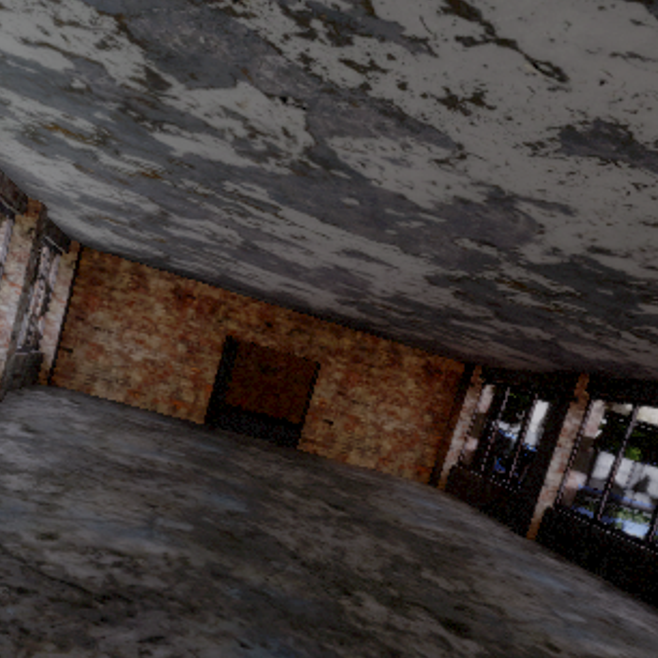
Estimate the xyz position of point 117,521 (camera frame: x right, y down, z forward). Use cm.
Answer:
(-194, 176, 597)

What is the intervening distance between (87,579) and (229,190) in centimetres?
386

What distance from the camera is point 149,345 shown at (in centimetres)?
1614

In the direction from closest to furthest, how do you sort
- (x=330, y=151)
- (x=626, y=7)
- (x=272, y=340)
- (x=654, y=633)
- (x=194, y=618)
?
(x=626, y=7) < (x=194, y=618) < (x=330, y=151) < (x=654, y=633) < (x=272, y=340)

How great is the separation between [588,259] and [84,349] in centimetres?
1275

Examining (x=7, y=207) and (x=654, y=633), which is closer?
(x=654, y=633)

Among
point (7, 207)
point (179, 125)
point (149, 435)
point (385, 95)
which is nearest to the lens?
point (385, 95)

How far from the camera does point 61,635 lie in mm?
3447

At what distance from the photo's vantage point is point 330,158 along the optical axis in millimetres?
5039

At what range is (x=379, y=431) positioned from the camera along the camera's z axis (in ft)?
56.8

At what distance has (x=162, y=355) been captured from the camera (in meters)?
16.2

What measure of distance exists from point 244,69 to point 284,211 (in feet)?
9.81

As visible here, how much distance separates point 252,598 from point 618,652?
389 cm

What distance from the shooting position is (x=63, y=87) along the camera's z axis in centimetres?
516

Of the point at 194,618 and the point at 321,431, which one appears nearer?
the point at 194,618

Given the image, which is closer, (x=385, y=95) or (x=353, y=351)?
(x=385, y=95)

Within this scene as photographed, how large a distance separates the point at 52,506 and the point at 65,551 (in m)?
1.19

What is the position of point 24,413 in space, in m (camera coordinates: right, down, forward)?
(-4.75, 1.35, 10.41)

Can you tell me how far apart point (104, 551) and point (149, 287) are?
11.7 metres

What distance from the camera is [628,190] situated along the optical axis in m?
4.14

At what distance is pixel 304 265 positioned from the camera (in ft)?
32.2

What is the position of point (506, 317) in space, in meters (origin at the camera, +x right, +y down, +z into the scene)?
(2.29, -0.07, 9.31)

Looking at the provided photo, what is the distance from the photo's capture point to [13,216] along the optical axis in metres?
10.7
